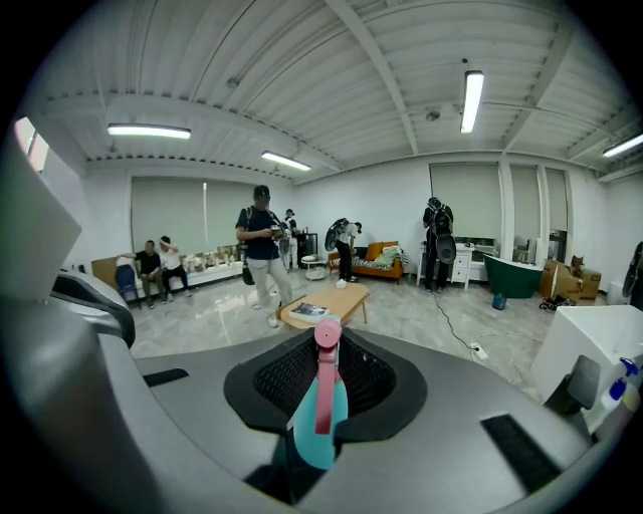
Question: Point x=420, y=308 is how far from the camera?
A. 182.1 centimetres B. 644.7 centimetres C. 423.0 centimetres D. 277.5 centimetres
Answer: A

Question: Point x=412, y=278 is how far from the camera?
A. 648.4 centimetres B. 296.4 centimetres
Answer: B

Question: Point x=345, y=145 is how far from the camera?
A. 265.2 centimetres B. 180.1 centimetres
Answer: A

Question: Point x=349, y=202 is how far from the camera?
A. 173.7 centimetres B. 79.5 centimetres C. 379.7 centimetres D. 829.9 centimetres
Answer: C

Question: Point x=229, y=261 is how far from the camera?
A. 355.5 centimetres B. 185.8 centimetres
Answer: A

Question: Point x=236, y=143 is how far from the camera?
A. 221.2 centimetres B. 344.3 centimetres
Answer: A

